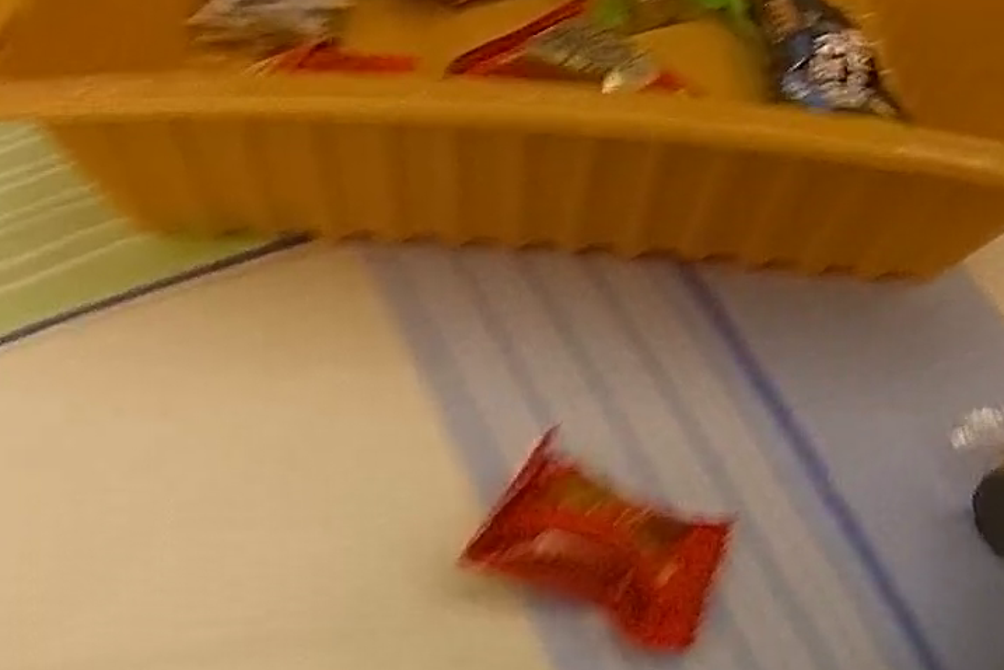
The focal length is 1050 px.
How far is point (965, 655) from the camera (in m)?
0.213
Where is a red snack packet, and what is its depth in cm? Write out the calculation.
Position in the image: (556, 530)
Endpoints: (502, 494), (708, 589)
Size in pixels = sqrt((708 - 502)^2 + (589 - 494)^2) = 227 px
Real size: about 4.4 cm
Depth = focal length * real size / size in pixels = 1050 * 4.4 / 227 = 20.4 cm
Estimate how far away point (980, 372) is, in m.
0.257
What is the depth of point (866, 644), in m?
0.212
